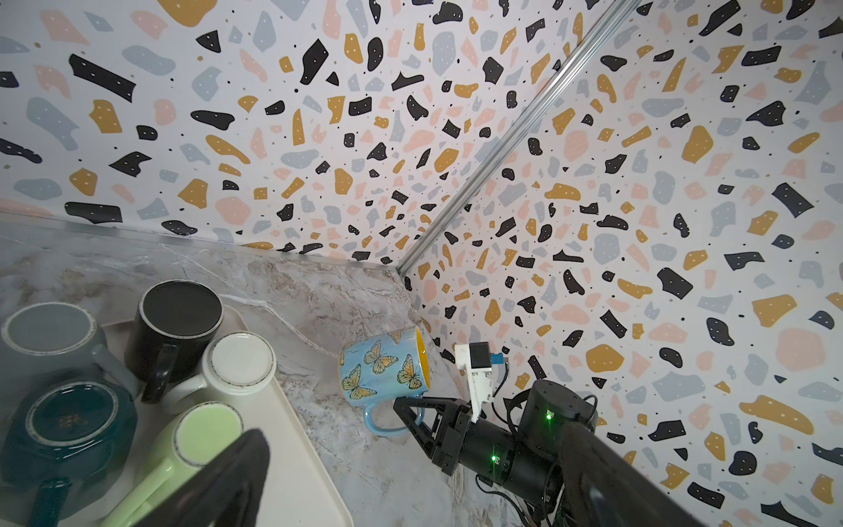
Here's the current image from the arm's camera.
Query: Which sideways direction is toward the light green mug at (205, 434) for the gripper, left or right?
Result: left
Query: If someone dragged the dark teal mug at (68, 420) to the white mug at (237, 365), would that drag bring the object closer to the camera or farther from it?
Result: farther
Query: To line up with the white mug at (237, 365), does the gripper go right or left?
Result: left
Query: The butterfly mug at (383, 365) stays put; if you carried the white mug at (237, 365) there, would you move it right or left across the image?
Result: right
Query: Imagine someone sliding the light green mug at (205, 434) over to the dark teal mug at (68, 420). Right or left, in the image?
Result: left
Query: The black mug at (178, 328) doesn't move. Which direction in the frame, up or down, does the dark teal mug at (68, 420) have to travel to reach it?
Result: up
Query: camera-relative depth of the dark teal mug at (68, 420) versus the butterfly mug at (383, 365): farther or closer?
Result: closer
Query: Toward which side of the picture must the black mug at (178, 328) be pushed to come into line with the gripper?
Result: right
